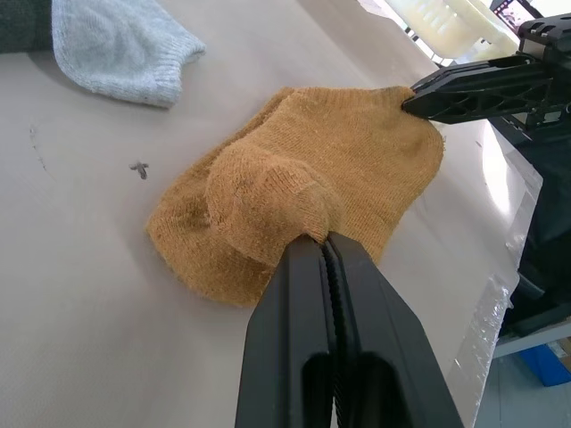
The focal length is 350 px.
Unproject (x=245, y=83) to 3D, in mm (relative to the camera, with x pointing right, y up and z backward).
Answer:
(-25, 85, -227)

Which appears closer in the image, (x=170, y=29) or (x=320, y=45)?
(x=170, y=29)

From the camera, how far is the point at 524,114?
0.732 ft

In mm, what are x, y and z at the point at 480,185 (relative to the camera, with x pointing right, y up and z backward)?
(200, 31, -360)

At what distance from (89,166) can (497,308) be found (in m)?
0.254

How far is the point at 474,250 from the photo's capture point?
26.8 cm

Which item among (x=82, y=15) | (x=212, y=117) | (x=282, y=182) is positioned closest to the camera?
(x=282, y=182)

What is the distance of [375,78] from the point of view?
0.371 meters

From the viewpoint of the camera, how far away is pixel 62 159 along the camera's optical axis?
12.9 centimetres

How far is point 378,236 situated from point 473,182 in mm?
247

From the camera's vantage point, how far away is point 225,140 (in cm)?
17.7

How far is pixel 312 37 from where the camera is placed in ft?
1.128

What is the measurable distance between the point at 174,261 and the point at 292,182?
55mm

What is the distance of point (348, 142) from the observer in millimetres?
190

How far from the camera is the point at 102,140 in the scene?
143 millimetres

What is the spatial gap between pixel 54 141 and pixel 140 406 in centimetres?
9.9

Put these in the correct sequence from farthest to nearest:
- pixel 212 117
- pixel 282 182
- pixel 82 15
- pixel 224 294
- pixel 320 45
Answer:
pixel 320 45
pixel 212 117
pixel 82 15
pixel 224 294
pixel 282 182

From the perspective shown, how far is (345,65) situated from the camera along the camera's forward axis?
34.9 cm

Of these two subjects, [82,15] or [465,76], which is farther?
[465,76]

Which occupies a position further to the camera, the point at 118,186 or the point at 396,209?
the point at 396,209

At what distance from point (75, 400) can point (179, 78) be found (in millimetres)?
143

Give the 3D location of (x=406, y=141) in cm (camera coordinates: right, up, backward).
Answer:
(7.0, 4.3, -20.5)

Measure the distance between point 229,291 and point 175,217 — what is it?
0.034 metres
